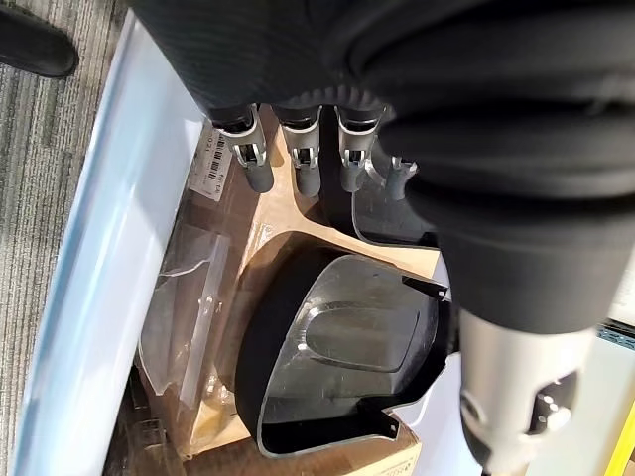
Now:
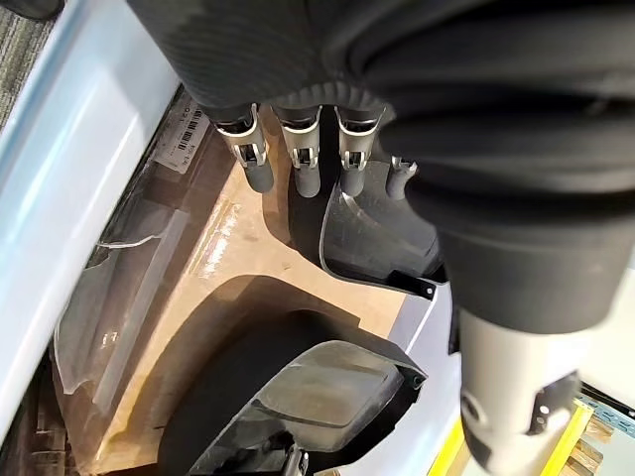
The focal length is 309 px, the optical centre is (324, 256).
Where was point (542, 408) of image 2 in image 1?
on the gripper
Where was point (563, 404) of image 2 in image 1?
on the gripper
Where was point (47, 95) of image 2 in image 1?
[118, 107]
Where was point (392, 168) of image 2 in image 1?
on the gripper
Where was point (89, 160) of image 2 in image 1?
[159, 153]
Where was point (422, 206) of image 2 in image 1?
on the gripper
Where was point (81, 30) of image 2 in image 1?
[134, 48]
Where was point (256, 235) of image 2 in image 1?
[292, 220]
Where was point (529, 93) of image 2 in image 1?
on the gripper
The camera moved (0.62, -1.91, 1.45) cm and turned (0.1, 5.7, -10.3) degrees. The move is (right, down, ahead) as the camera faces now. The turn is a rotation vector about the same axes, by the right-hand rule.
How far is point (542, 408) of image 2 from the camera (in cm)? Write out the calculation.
In image 1: it moves with the camera, so can't triangulate
Depth by eye ~ 6.3 cm
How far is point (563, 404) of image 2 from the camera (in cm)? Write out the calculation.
In image 1: it moves with the camera, so can't triangulate
Depth by eye ~ 6.3 cm
